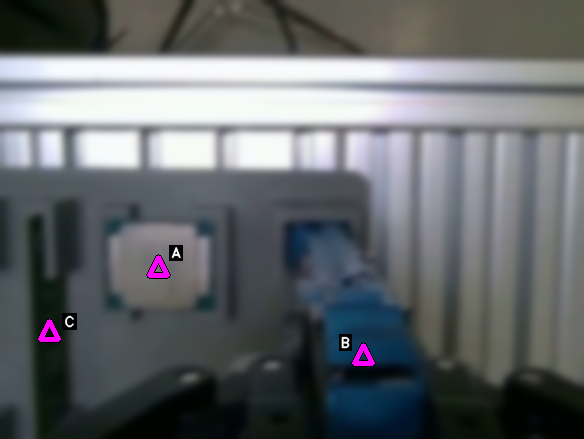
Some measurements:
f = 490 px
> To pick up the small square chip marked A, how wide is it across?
Maybe 5.0 cm.
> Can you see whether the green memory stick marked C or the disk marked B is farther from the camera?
It would be the green memory stick.
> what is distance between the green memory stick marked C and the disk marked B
I get 19.0 cm.
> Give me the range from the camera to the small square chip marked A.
It's about 23.7 cm away.
